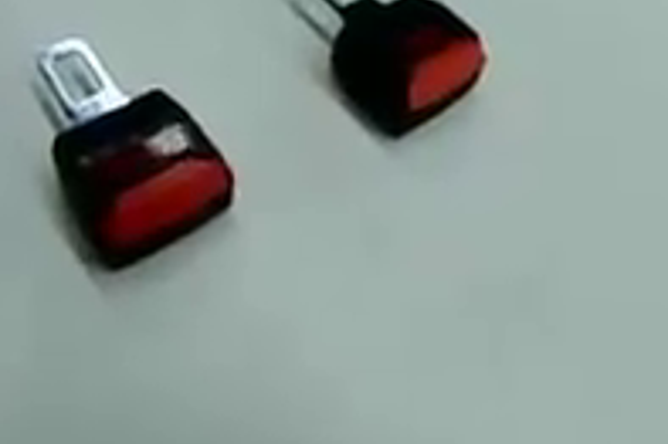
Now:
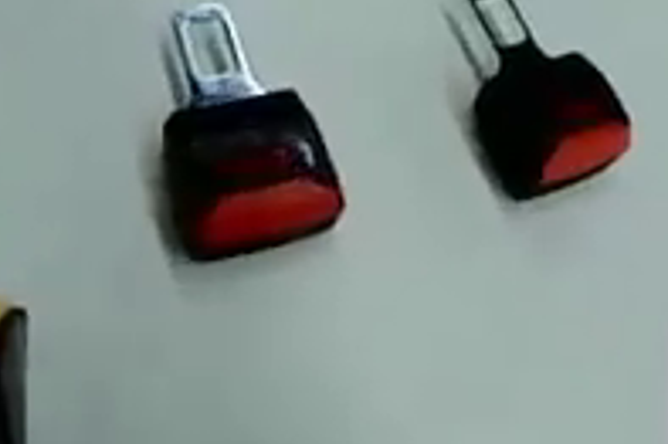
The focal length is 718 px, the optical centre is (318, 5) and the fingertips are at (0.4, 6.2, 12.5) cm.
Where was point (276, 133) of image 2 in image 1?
[153, 131]
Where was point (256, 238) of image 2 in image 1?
[160, 230]
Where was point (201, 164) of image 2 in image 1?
[92, 176]
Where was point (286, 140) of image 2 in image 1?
[164, 134]
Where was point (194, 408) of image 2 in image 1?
[148, 399]
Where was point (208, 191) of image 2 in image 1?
[105, 197]
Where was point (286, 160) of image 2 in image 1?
[168, 151]
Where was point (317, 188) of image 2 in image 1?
[201, 165]
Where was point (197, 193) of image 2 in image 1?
[95, 202]
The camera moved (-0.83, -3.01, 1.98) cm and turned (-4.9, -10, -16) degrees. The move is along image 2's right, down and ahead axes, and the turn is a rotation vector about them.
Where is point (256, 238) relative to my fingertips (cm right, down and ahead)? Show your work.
Same point in image 1: (160, 230)
Lens distortion: noticeable, but triangulation still works here
Without the rotation = (160, 230) rotated by (4.9, 10, 16) degrees = (244, 127)
Disparity in y = 127 - 238 = -111 px
Pixels from centre = 127 - 5 = 122 px
Depth = (focal length * move down - pixels from centre * move ahead) / disparity = (718 * (-3.01) - 122 * 1.98) / (-111) = (-2161.18 - 241.56) / (-111) = -2402.74 / (-111) = 21.6 cm
Right of the camera ≈ -1.9 cm
Down from the camera ≈ 7.3 cm
From the fingertips = (right, down, depth) - fingertips = (-1.9, 7.3, 21.6) - (0.4, 6.2, 12.5) = (-2.3, 1.1, 9.1) cm
Between the fingers? no
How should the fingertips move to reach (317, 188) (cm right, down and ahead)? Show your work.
Same point in image 1: (201, 165)
Lens distortion: small
Without the rotation = (201, 165) rotated by (4.9, 10, 16) degrees = (297, 80)
Disparity in y = 80 - 188 = -108 px
Pixels from centre = 80 - 5 = 75 px
Depth = (focal length * move down - pixels from centre * move ahead) / disparity = (718 * (-3.01) - 75 * 1.98) / (-108) = (-2161.18 - 148.5) / (-108) = -2309.68 / (-108) = 21.4 cm
Right of the camera = (x - centre x) * depth / focal length = (317 - 318) * 21.4 / 718 = 0.0 cm
Down from the camera = (y - centre y) * depth / focal length = (188 - 5) * 21.4 / 718 = 5.5 cm
From the fingertips = (right, down, depth) - fingertips = (0.0, 5.5, 21.4) - (0.4, 6.2, 12.5) = (-0.4, -0.7, 8.9) cm
Between the fingers? no
